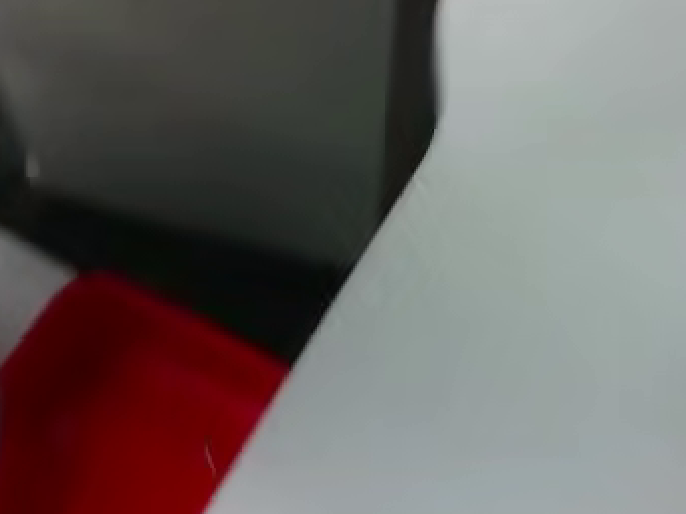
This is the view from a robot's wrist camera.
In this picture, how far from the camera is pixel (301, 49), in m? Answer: 0.85 meters
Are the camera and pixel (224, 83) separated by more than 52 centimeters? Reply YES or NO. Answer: YES
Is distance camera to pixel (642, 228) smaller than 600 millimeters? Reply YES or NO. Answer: YES
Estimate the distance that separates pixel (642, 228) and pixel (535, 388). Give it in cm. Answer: 6 centimeters
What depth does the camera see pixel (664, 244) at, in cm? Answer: 32 centimeters
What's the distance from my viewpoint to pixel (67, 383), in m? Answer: 0.84 meters
